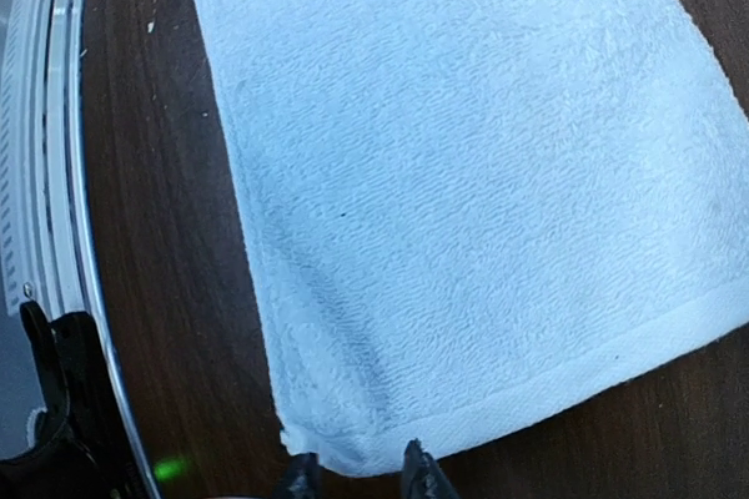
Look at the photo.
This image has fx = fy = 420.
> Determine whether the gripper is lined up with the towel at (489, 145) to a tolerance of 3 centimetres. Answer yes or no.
no
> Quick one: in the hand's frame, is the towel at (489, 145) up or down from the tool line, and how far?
6.6 centimetres up
